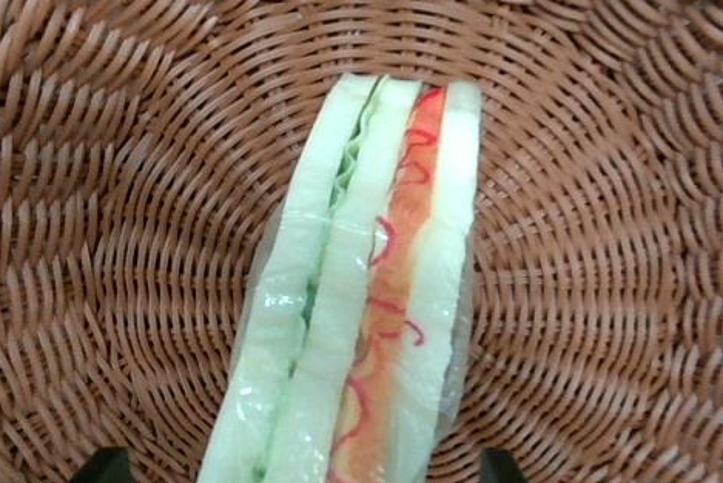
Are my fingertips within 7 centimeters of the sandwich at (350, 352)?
Yes
